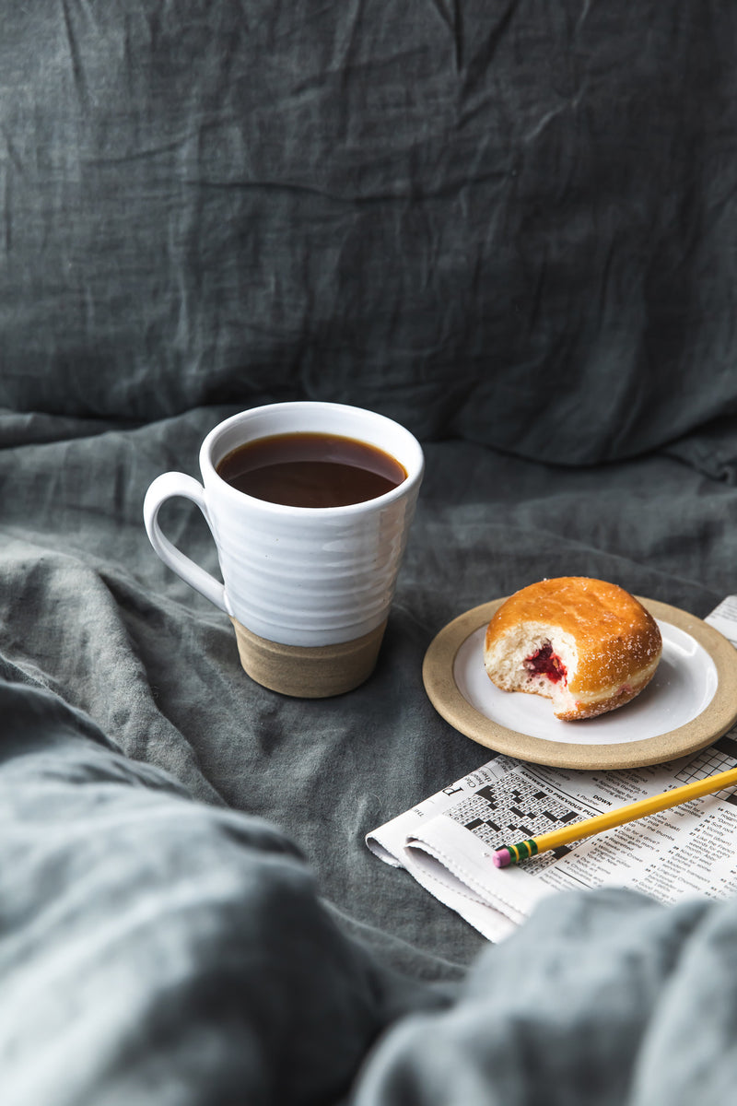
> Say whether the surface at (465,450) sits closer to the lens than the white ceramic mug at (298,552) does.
No.
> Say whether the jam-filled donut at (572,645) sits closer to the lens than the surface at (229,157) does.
Yes.
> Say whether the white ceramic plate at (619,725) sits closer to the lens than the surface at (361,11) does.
Yes.
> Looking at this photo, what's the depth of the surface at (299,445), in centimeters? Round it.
75 centimeters.
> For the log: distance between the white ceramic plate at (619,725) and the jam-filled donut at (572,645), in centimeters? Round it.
4 centimeters.
